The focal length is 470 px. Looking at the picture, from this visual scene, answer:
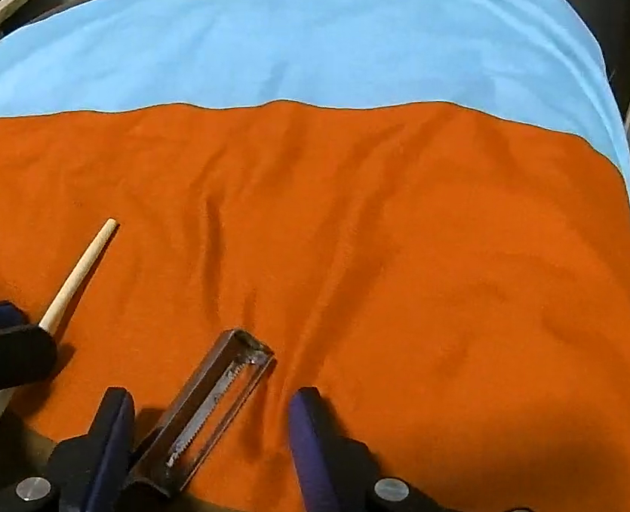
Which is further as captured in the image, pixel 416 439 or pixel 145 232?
pixel 145 232

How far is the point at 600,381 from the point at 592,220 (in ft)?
0.200

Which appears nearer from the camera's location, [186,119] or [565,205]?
[565,205]

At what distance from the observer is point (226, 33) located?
226 mm

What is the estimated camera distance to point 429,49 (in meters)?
0.200

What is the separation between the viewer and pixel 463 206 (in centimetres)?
15.3

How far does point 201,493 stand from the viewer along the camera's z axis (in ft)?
0.346

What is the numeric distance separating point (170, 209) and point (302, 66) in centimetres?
9.5

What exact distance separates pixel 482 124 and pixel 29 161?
0.210 m

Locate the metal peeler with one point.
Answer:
(212,408)

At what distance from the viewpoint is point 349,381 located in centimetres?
12.4

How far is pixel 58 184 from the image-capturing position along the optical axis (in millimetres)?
183

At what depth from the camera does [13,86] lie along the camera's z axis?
0.243 metres

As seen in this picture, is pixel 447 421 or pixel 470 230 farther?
pixel 470 230

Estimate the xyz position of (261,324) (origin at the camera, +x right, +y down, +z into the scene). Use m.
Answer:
(-0.016, 0.020, 0.137)

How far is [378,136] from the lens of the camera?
175mm

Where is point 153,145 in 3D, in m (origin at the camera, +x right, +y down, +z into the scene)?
(-0.068, -0.049, 0.187)

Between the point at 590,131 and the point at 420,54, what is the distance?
86 millimetres
